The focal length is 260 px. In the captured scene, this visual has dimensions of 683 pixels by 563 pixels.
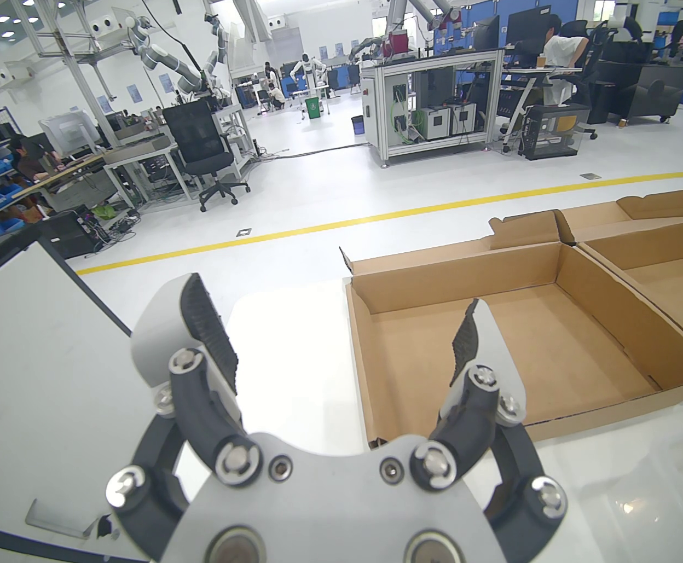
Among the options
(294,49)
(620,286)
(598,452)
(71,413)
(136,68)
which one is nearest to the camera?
(598,452)

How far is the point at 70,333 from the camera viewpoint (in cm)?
40.2

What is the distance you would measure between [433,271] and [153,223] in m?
3.408

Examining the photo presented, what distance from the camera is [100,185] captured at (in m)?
3.104

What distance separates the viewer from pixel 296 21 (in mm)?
5040

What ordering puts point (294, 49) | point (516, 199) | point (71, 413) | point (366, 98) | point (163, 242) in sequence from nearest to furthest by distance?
point (71, 413) < point (516, 199) < point (163, 242) < point (366, 98) < point (294, 49)

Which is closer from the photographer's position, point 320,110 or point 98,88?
point 98,88

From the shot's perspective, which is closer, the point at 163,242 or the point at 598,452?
the point at 598,452

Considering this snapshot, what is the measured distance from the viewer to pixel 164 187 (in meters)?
3.623

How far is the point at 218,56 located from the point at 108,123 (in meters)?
1.712

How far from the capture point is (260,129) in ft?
16.623

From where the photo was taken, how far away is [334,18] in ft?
16.183

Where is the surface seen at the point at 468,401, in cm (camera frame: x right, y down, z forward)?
(3.9, 3.6, 7.8)

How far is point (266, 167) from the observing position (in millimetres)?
3612

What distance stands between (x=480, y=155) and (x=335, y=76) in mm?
4523

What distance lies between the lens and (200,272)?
1.928m

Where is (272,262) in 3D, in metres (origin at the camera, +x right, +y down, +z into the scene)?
(-0.492, -0.137, 1.868)

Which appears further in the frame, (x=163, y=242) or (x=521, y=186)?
(x=163, y=242)

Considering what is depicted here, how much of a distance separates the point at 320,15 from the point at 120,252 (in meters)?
5.825

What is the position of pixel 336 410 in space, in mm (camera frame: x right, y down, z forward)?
(-6, 156, 311)

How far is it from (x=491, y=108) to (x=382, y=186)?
4.837ft

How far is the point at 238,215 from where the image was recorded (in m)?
2.593

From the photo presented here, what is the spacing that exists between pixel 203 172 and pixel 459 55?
2.718m
